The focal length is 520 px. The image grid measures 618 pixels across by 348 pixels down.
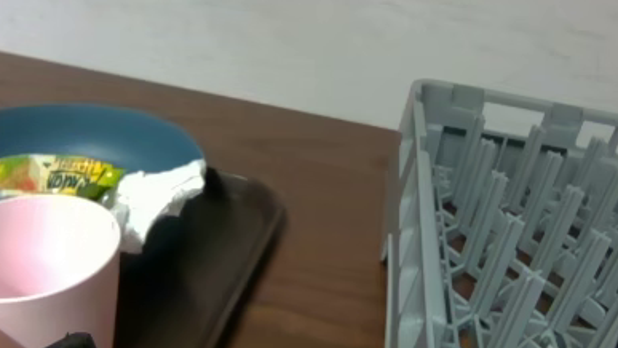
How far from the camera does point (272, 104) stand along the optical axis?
63.1 centimetres

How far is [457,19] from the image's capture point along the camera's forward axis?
540mm

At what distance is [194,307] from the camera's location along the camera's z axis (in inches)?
13.14

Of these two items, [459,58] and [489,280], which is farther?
[459,58]

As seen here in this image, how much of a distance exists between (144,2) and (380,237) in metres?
0.389

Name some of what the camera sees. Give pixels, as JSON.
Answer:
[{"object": "pink cup", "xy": [27, 286]}]

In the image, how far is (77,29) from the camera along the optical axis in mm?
637

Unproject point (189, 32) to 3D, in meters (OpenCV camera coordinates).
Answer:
(-0.136, -0.162, 0.609)

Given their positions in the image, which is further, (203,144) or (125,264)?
(203,144)

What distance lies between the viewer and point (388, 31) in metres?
0.560

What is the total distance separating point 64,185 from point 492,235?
30.4 centimetres

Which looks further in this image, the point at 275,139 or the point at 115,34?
the point at 115,34

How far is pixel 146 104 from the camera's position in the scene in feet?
1.949

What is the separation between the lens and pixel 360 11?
0.558m

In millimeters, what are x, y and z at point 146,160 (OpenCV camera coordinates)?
(-134, -11, 441)

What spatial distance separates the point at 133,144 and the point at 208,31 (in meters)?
0.212

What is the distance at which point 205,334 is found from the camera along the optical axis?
0.315 m

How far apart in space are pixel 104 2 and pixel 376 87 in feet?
1.068
